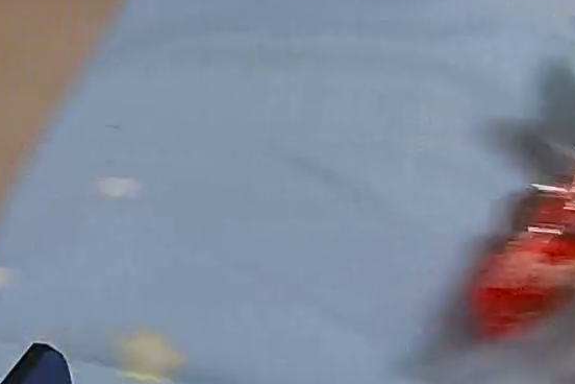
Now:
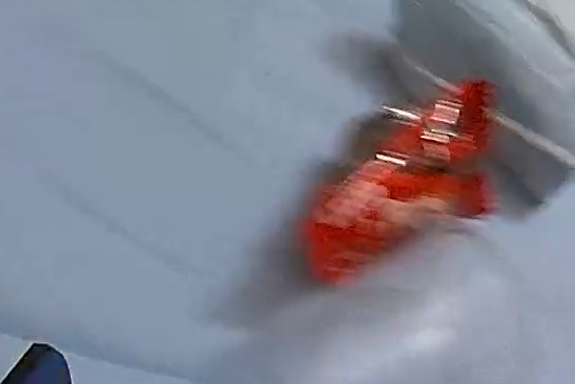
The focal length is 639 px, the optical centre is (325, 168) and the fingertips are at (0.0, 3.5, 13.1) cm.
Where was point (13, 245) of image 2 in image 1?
[215, 317]
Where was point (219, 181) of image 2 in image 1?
[389, 254]
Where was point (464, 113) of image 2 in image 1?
out of view
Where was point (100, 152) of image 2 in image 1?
[285, 234]
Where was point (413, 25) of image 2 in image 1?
[555, 110]
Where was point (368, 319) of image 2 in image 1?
[528, 366]
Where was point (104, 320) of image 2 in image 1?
[300, 377]
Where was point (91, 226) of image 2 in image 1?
[283, 298]
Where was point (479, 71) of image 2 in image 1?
out of view
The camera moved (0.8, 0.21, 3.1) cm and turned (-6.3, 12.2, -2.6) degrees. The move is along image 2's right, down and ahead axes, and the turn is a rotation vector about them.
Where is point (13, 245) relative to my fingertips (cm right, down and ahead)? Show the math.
In image 1: (215, 317)
Lens distortion: too large to triangulate
Estimated depth ≈ 16.4 cm
Right of the camera ≈ -8.8 cm
Down from the camera ≈ 2.2 cm
Offset = (right, down, depth) − fingertips = (-8.8, 2.2, 16.4) − (0.0, 3.5, 13.1) = (-8.8, -1.3, 3.3) cm
Between the fingers? no
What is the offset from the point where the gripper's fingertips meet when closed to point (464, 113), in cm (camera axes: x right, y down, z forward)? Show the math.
In image 1: out of view, so can't triangulate
Estimated depth ≈ 18.2 cm
Right of the camera = (x − centre x) × depth ÷ focal length = (464 − 325) × 18.2 ÷ 639 = 4.0 cm
Down from the camera = (y − centre y) × depth ÷ focal length = (113 − 168) × 18.2 ÷ 639 = -1.6 cm
Offset = (right, down, depth) − fingertips = (4.0, -1.6, 18.2) − (0.0, 3.5, 13.1) = (4.0, -5.1, 5.1) cm
Between the fingers? no
